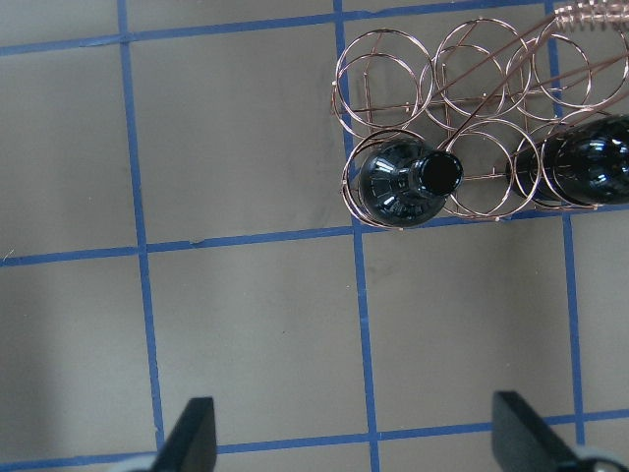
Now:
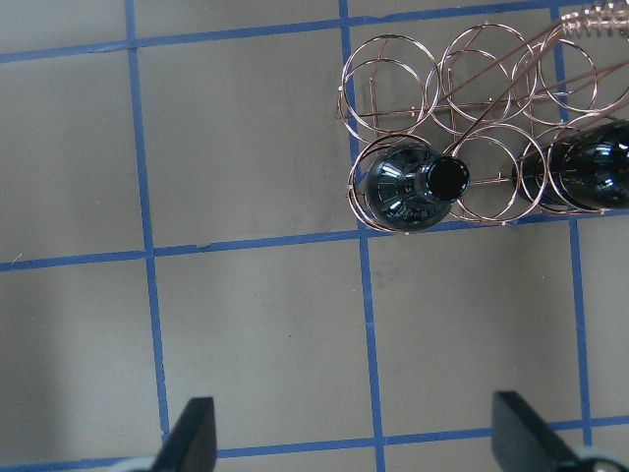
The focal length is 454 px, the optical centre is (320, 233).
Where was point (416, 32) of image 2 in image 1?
[410, 27]
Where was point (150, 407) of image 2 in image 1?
[144, 404]
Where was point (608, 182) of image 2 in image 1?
[602, 177]
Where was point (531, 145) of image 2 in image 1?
[525, 140]
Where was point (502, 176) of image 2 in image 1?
[496, 172]
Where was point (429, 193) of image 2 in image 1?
[423, 188]
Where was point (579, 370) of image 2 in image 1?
[572, 365]
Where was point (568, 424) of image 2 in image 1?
[561, 418]
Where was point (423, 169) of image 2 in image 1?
[416, 164]
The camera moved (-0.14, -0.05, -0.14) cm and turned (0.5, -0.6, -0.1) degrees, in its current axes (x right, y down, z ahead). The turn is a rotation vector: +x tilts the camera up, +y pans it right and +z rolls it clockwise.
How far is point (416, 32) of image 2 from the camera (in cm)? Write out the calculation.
In image 1: (410, 27)
Lens distortion: small
Corrected for the turn = (410, 27) rotated by (-0.5, 0.6, 0.1) degrees = (415, 31)
Disparity in x = 415 - 416 = -1 px, too small to triangulate
Depth ≈ 51.0 cm
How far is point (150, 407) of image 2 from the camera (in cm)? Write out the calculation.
In image 1: (144, 404)
Lens distortion: small
Corrected for the turn = (144, 404) rotated by (-0.5, 0.6, 0.1) degrees = (149, 408)
Disparity in x = 149 - 150 = -1 px, too small to triangulate
Depth ≈ 52.4 cm
